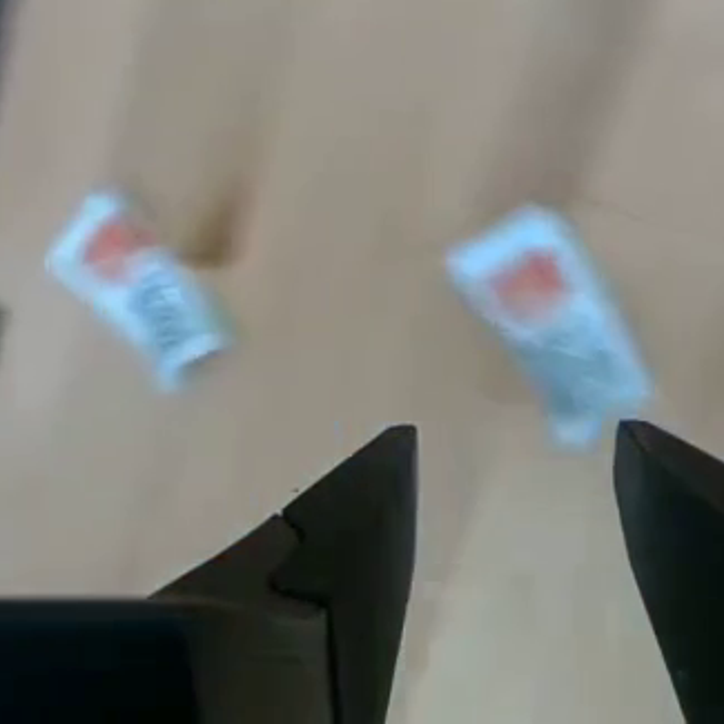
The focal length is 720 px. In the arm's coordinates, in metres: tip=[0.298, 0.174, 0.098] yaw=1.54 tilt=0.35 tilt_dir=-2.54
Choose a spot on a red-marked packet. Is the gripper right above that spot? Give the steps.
Red-marked packet: pixel (551, 324)
Spot straight below the gripper: (553, 365)
Offset right in the picture ≈ -0.001 m
Offset up in the picture ≈ 0.012 m
Picture right, in the arm's axes = (cos(yaw), sin(yaw)) = (cos(1.54), sin(1.54)) = (0.031, 1.000)
Picture up, in the arm's axes = (-sin(yaw), cos(yaw)) = (-1.000, 0.031)
Move = offset right * picture right + offset up * picture up = -0.001 * (0.031, 1.000) + 0.012 * (-1.000, 0.031) = (-0.012, -0.001) m
New position = tip + move = (0.298, 0.174) + (-0.012, -0.001) = (0.286, 0.173) m
Distance to move = sqrt((-0.012)^2 + (-0.001)^2) = 0.012 m
Lined up (within 0.02 m)? 0.012 < 0.02, so yes
